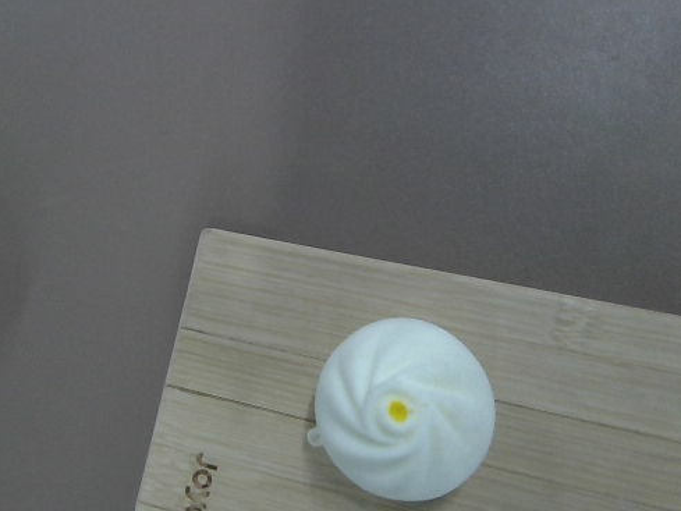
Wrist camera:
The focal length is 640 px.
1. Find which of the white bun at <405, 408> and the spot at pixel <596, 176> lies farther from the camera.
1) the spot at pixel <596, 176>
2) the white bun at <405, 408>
1) the spot at pixel <596, 176>
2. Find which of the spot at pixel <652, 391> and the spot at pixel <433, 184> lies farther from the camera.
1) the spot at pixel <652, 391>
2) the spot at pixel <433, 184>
2) the spot at pixel <433, 184>
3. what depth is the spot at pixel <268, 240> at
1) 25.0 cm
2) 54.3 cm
1) 25.0 cm
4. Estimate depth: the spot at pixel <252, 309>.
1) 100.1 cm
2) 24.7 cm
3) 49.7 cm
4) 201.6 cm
2) 24.7 cm
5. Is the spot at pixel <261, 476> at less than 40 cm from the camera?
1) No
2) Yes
2) Yes
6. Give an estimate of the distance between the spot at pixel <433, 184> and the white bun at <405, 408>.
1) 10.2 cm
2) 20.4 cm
1) 10.2 cm
